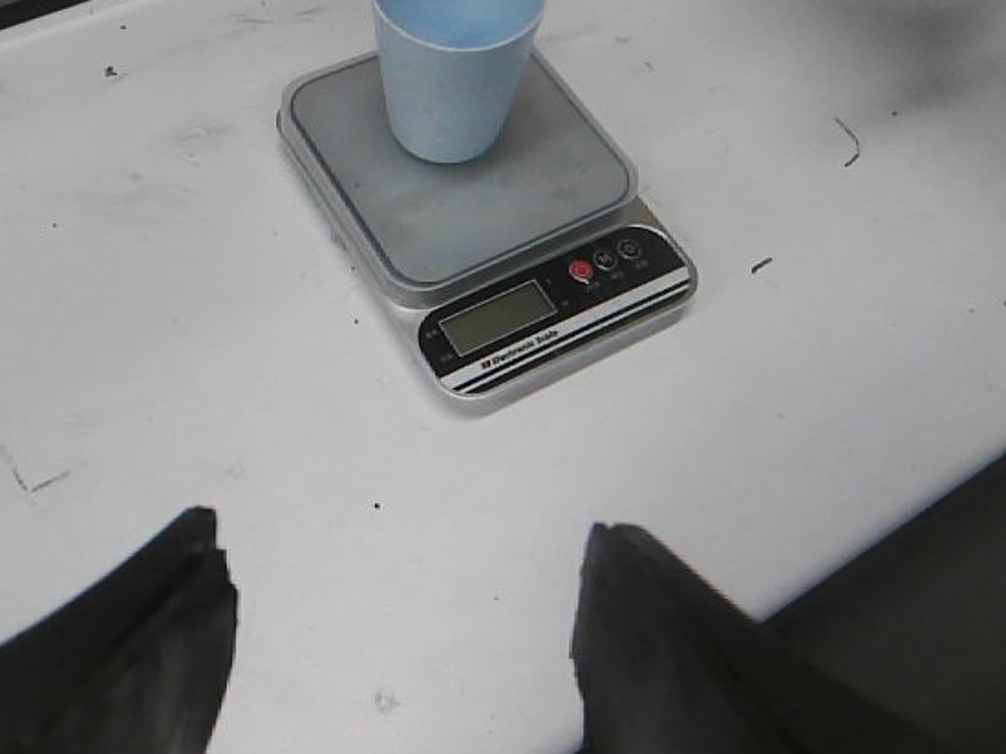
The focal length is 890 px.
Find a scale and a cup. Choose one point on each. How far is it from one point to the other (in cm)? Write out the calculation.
Scale: at (520, 262), depth ≈ 43.0 cm
Cup: at (450, 107), depth ≈ 39.8 cm
Gap in the image plane ≈ 7.3 cm
Depth gap = 43.0 − 39.8 = 3.2 cm
Distance = √(gap in the image plane² + depth gap²) = √(7.3² + 3.2²) = 8.0 cm
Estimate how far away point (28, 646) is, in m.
0.08
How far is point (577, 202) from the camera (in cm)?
43.9
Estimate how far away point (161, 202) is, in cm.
47.2
